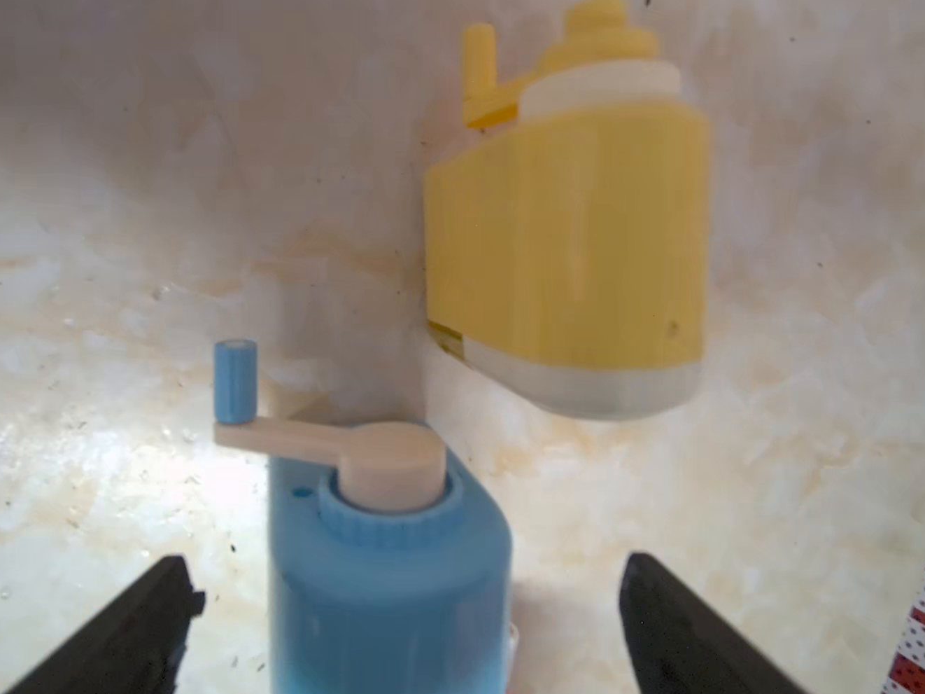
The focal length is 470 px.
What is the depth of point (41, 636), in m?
0.151
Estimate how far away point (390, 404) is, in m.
0.175
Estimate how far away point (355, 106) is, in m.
0.158
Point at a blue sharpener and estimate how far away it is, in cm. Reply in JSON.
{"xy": [389, 597], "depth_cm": 8.9}
